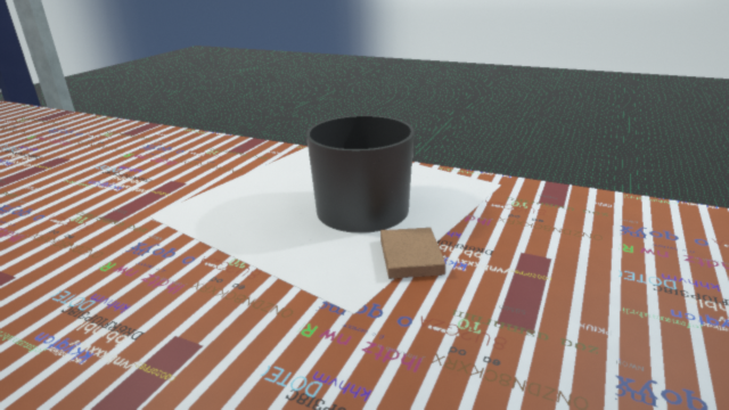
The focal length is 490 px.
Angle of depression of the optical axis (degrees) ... 27
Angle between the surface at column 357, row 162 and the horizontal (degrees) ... 88
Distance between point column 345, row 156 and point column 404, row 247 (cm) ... 10.6
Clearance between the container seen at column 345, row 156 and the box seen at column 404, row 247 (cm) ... 1.8
